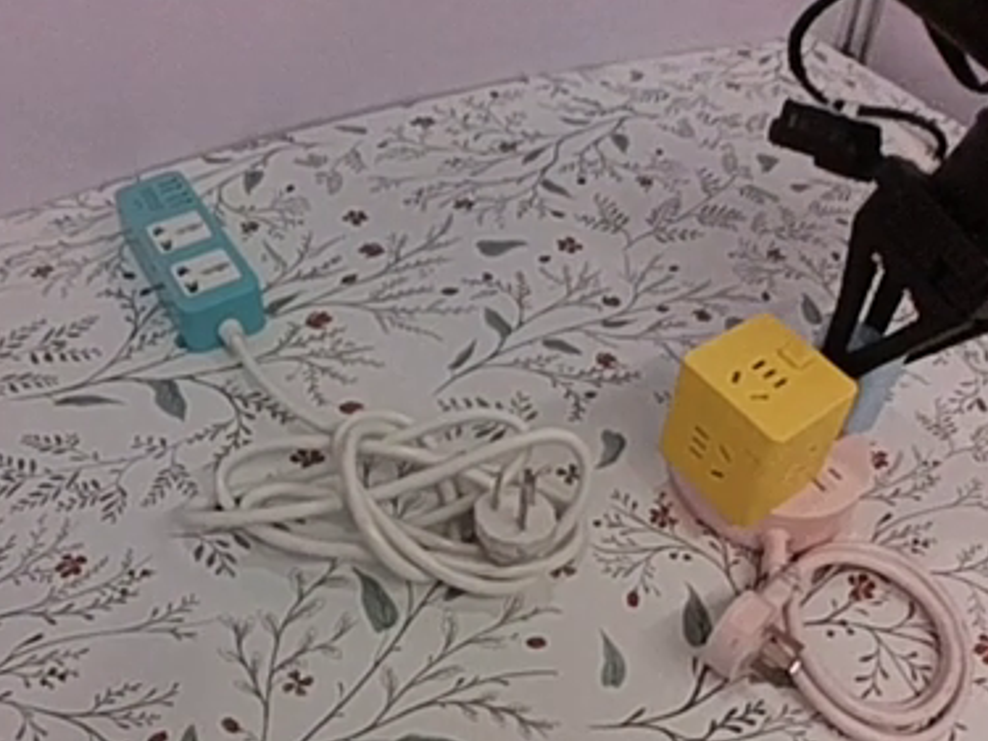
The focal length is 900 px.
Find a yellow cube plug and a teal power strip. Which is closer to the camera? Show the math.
Yellow cube plug: at (757, 415), depth ≈ 34.2 cm
Teal power strip: at (206, 286), depth ≈ 48.8 cm
Comparison: 34.2 < 48.8
Closer to the camera: yellow cube plug
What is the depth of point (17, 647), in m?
0.372
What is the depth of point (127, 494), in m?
0.428
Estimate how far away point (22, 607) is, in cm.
38.5
